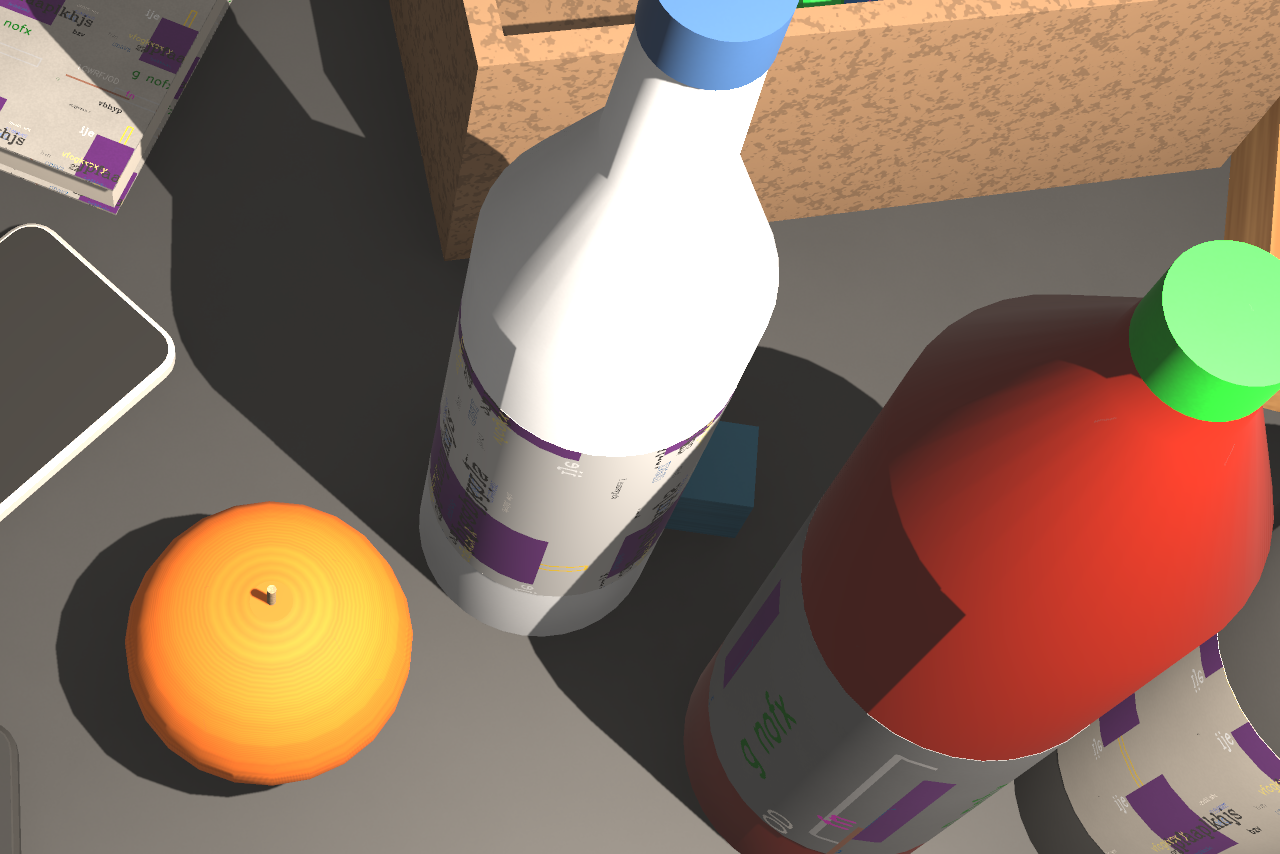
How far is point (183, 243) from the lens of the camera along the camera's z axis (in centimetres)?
68.5

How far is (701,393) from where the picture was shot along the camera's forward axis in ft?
1.617

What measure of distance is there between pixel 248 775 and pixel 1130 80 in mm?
370

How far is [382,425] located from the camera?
26.40 inches

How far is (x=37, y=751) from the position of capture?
0.609m

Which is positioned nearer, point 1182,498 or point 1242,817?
point 1182,498

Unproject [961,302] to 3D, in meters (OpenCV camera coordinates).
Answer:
(0.115, -0.045, 0.728)

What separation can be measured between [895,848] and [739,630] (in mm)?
79

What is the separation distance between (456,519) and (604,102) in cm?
13.7

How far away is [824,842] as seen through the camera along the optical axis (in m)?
0.587

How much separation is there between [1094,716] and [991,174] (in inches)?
12.04

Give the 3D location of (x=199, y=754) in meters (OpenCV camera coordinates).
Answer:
(-0.124, 0.092, 0.570)

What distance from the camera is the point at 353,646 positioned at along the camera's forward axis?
0.567m

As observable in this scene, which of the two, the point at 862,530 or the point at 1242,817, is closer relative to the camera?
the point at 862,530

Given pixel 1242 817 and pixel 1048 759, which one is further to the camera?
pixel 1048 759

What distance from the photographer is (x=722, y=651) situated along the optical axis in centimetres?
60.5

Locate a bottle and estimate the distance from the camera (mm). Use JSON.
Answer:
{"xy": [999, 561], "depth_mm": 416}

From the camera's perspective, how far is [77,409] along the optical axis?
646 millimetres
